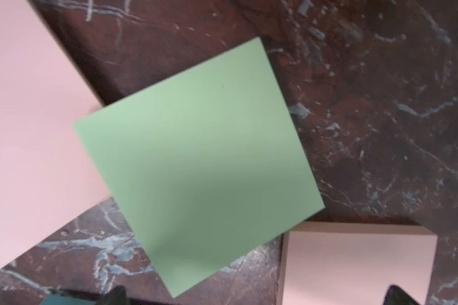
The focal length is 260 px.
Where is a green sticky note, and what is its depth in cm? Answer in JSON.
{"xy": [200, 163], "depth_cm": 10.8}
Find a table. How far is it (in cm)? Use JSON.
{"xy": [452, 85], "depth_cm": 12.9}
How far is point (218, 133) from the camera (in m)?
0.108
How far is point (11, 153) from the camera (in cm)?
10.3
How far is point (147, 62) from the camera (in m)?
0.112
